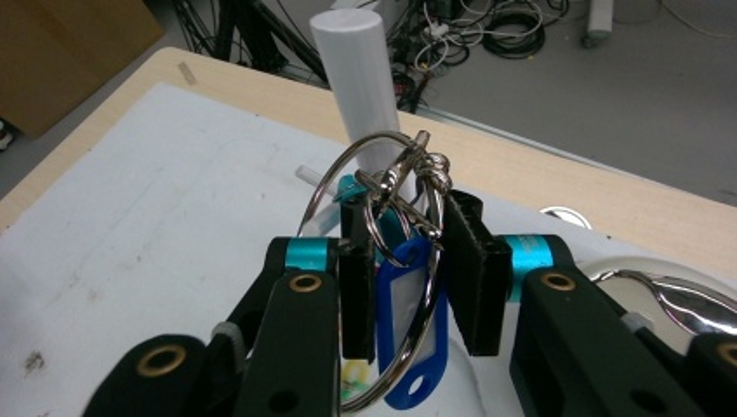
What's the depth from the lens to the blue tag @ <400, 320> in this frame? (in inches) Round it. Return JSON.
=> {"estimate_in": 4}
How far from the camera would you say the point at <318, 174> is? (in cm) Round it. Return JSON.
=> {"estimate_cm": 40}
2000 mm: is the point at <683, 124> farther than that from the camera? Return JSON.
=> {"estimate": false}
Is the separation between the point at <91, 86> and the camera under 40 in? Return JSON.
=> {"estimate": false}
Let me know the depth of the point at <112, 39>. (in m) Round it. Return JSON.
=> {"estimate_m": 1.63}
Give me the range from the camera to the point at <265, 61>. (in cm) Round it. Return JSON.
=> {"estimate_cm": 142}
